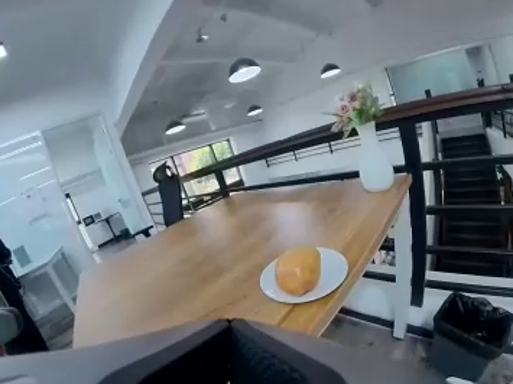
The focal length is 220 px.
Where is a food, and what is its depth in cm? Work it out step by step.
Position in the image: (301, 263)
Edge pixels: (297, 249), (297, 295)
Size in the image = 295 - 249 = 46 px
Real size ≈ 7.1 cm
Distance = focal length · real size / size in the image = 220 · 7.1 / 46 = 34.0 cm
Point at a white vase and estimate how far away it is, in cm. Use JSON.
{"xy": [377, 173], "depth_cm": 57.2}
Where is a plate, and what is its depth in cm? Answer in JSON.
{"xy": [333, 262], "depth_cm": 36.1}
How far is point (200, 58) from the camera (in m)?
3.924
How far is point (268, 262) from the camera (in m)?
0.464
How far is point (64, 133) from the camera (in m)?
2.942
